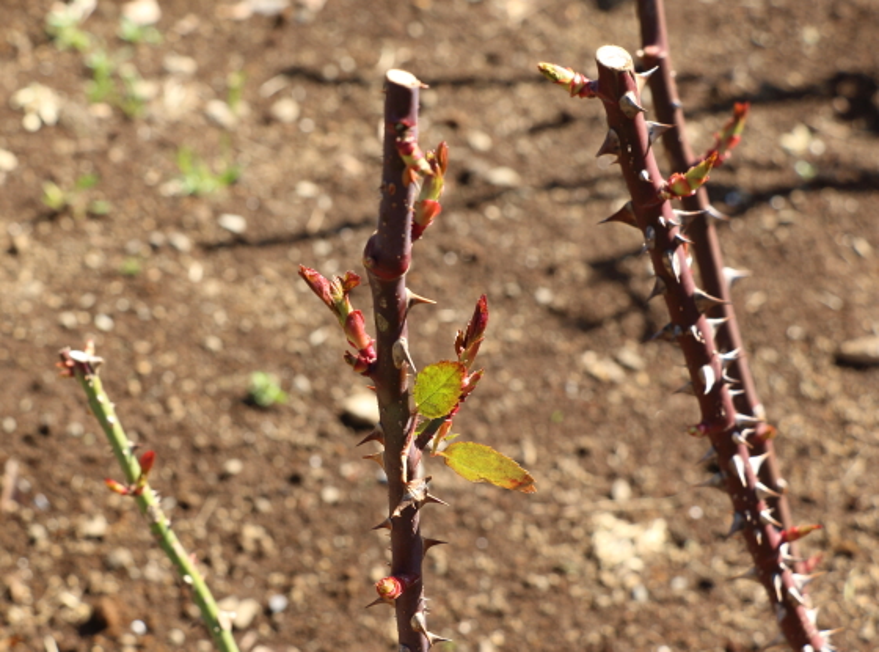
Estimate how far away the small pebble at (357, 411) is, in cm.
256.1
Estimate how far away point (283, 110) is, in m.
3.524
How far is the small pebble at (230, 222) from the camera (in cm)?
306.2
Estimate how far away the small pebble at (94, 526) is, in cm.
219.7
